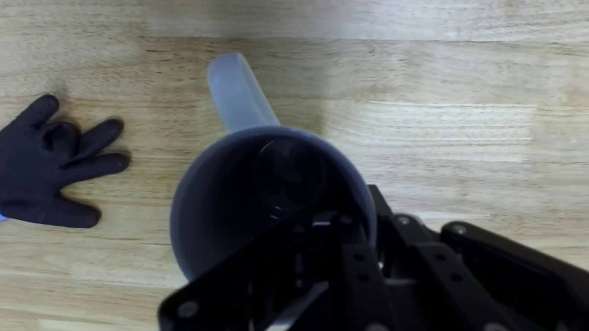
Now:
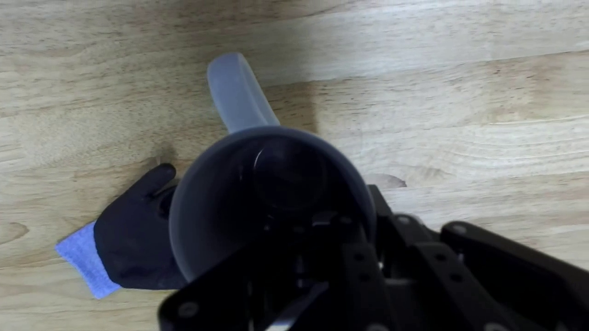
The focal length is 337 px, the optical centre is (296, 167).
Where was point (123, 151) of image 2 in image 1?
[19, 82]
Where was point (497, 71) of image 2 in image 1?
[371, 51]
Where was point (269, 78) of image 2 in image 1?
[160, 29]
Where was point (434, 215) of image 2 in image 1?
hidden
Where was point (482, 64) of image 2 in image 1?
[358, 42]
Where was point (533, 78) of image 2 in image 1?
[404, 62]
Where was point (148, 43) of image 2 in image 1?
out of view
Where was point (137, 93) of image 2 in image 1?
[36, 27]
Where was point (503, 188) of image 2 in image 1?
[374, 166]
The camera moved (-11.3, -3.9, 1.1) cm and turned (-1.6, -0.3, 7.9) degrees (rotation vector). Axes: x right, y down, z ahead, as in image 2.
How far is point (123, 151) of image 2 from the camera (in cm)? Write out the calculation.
Match in image 1: (19, 82)
Lens distortion: small
Without the rotation = (19, 82) rotated by (1.6, 0.3, -7.9) degrees = (11, 111)
Shift in x = 11 - 123 = -112 px
Pixels from centre = 11 - 296 = -285 px
Depth = (focal length × move right - pixels from centre × move ahead) / shift = (337 × (-11.3) - (-285) × 1.1) / (-112) = (-3808.1 - (-313.5)) / (-112) = -3494.6 / (-112) = 31.2 cm
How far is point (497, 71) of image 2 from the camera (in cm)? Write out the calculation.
Match in image 1: (371, 51)
Lens distortion: small
Without the rotation = (371, 51) rotated by (1.6, 0.3, -7.9) degrees = (356, 31)
Shift in x = 356 - 497 = -141 px
Pixels from centre = 356 - 296 = 60 px
Depth = (focal length × move right - pixels from centre × move ahead) / shift = (337 × (-11.3) - 60 × 1.1) / (-141) = (-3808.1 - 66) / (-141) = -3874.1 / (-141) = 27.5 cm
